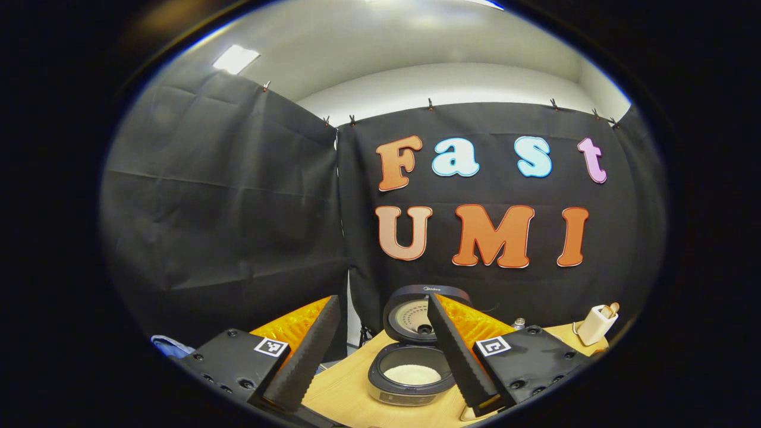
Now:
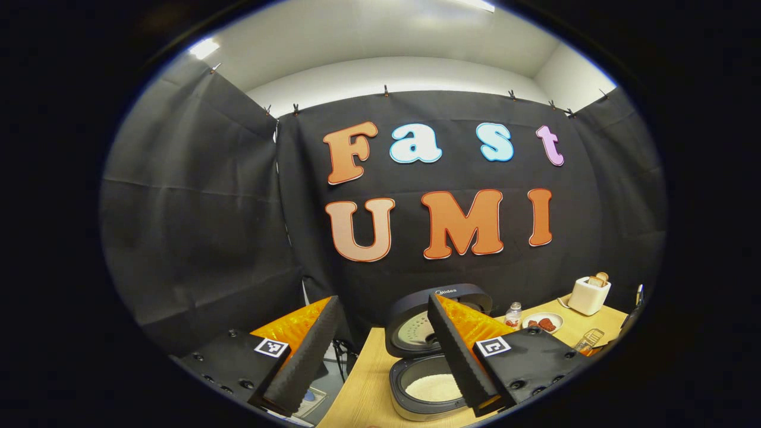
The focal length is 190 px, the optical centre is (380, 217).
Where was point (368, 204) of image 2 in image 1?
[410, 211]
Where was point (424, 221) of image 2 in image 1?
[457, 230]
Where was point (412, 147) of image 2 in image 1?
[452, 161]
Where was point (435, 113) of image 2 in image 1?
[475, 127]
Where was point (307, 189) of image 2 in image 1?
[361, 192]
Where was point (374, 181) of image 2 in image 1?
[417, 190]
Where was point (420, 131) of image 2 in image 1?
[460, 145]
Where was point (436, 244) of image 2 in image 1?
[464, 252]
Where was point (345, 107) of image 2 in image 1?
[396, 120]
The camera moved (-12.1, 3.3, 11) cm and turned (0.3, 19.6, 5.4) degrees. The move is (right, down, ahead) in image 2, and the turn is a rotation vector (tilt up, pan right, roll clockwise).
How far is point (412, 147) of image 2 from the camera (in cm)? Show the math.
Same point in image 1: (452, 161)
Lens distortion: too large to triangulate
Depth by eye ≈ 79.4 cm
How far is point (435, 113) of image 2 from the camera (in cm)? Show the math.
Same point in image 1: (475, 127)
Lens distortion: too large to triangulate
Depth by eye ≈ 77.5 cm
